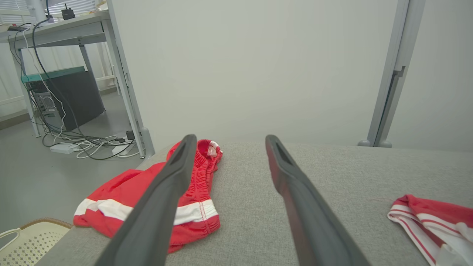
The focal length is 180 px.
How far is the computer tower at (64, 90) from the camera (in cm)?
145.8
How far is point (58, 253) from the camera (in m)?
0.22
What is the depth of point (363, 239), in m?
0.20
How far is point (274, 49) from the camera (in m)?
0.61
